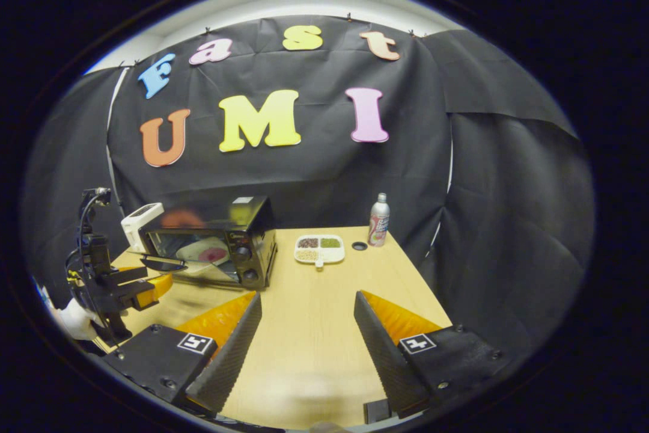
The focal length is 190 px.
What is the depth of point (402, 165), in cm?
72.4
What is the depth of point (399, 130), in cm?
66.3
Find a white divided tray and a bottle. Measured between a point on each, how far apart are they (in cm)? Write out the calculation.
White divided tray: at (316, 254), depth ≈ 58.4 cm
Bottle: at (380, 209), depth ≈ 57.2 cm
Offset in the image plane ≈ 25.7 cm
Depth offset = 58.4 − 57.2 = 1.2 cm
Total distance = √(offset in the image plane² + depth offset²) = √(25.7² + 1.2²) = 25.7 cm
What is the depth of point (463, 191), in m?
0.614
